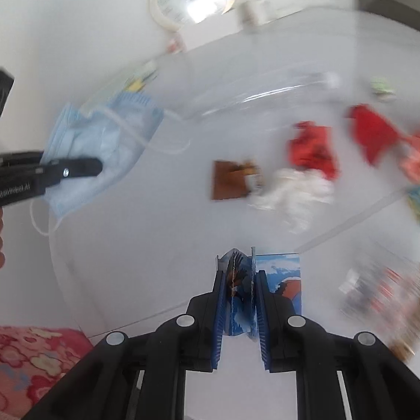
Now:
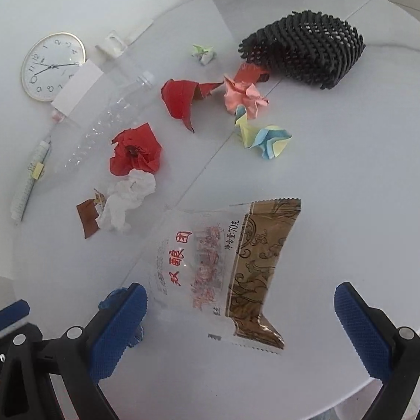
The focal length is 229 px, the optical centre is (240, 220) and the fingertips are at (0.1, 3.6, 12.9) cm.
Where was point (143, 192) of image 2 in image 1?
[320, 198]
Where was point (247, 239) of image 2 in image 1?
out of view
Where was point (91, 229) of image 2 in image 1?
[224, 194]
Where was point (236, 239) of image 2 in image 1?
out of view
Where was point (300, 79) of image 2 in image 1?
out of view
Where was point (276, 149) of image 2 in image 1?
out of view
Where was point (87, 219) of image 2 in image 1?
[222, 182]
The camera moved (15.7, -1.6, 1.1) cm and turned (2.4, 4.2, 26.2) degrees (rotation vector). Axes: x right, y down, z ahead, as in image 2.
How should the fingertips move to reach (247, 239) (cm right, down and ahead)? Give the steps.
In image 1: out of view, so can't triangulate
Depth by eye ~ 13.5 cm
Right of the camera = (x - centre x) * depth / focal length = (247 - 240) * 13.5 / 229 = 0.4 cm
Down from the camera = (y - centre y) * depth / focal length = (239 - 220) * 13.5 / 229 = 1.1 cm
Offset = (right, down, depth) - fingertips = (0.4, 1.1, 13.5) - (0.1, 3.6, 12.9) = (0.3, -2.5, 0.6) cm
Between the fingers? no
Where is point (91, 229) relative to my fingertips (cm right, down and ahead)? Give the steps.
In image 1: (224, 194)
Lens distortion: too large to triangulate
Depth by eye ~ 26.4 cm
Right of the camera ~ -20.3 cm
Down from the camera ~ 1.3 cm
Offset = (right, down, depth) - fingertips = (-20.3, 1.3, 26.4) - (0.1, 3.6, 12.9) = (-20.4, -2.3, 13.5) cm
Between the fingers? no
